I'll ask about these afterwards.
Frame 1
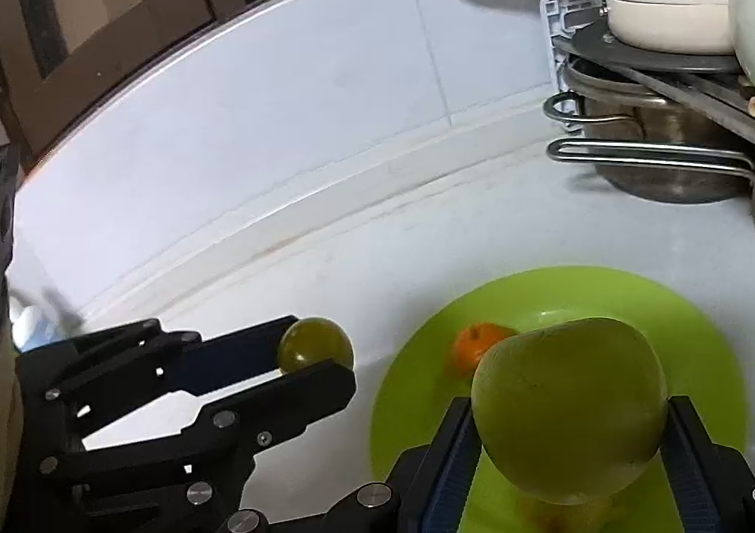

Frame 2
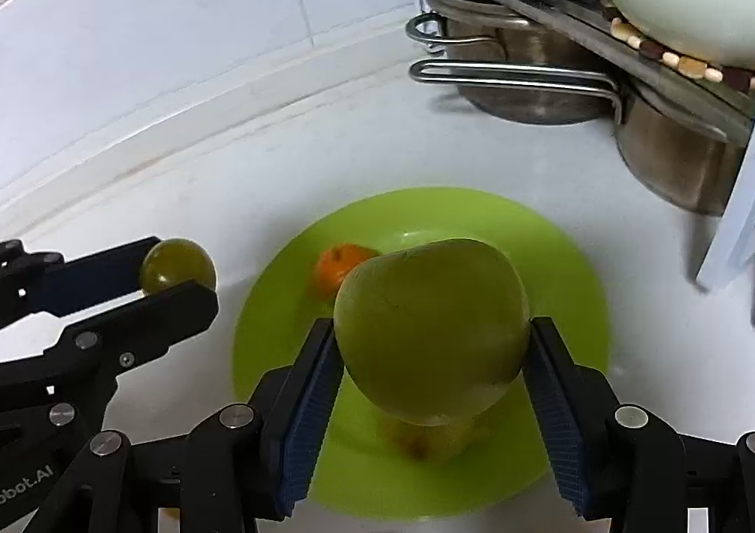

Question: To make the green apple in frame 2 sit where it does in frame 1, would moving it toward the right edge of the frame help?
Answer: yes

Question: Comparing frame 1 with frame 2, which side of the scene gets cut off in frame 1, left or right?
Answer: right

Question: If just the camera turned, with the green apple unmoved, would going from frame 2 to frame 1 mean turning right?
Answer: no

